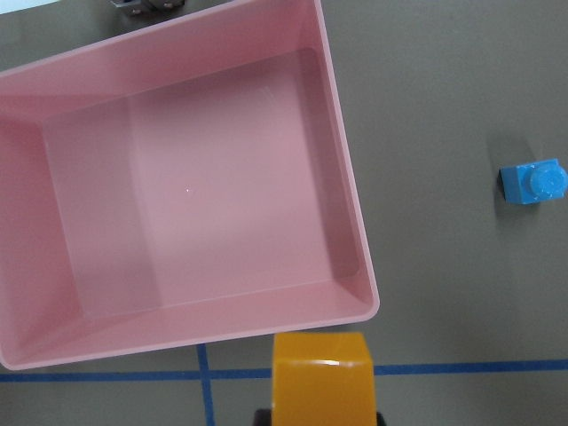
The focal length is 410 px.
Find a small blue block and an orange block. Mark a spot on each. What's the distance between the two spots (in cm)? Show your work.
Small blue block: at (539, 181), depth ≈ 31.0 cm
Orange block: at (322, 370), depth ≈ 13.4 cm
Difference across the image ≈ 19.5 cm
Depth difference = 31.0 - 13.4 = 17.6 cm
Total distance = sqrt(difference across the image^2 + depth difference^2) = sqrt(19.5^2 + 17.6^2) = 26.3 cm
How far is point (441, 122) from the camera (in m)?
0.37
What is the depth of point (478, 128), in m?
0.37
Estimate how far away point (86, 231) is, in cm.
43.6
